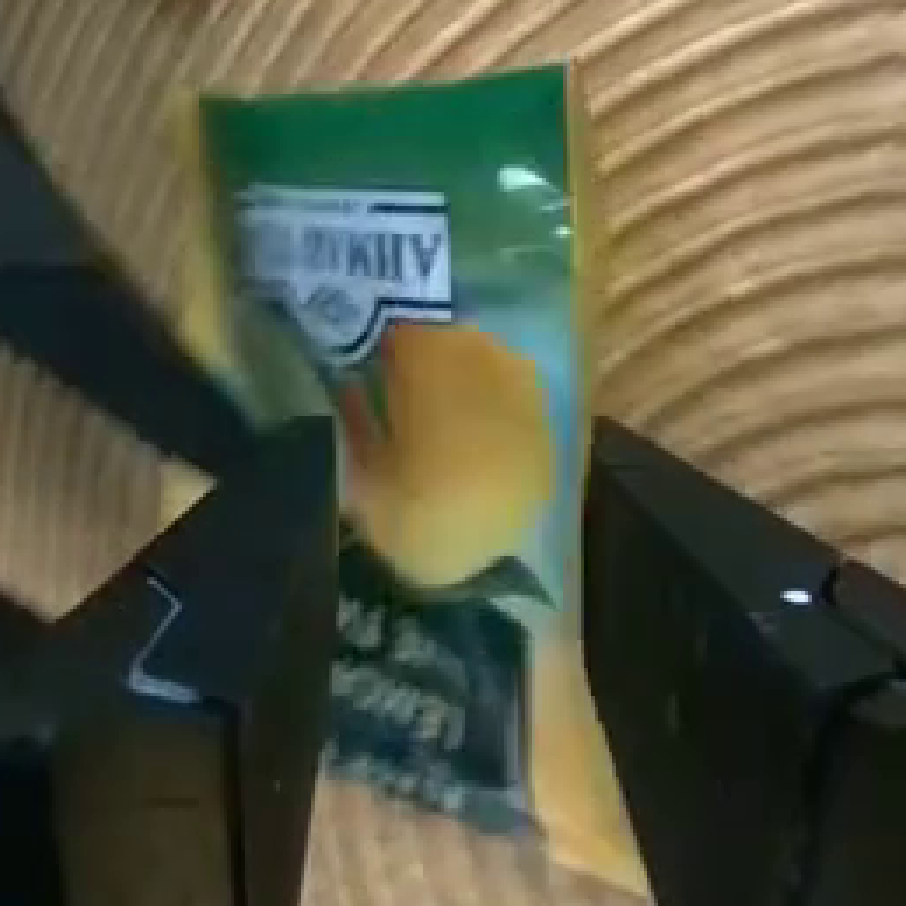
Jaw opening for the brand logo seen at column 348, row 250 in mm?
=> 17 millimeters
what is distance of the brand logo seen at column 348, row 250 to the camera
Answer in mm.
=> 111 millimeters
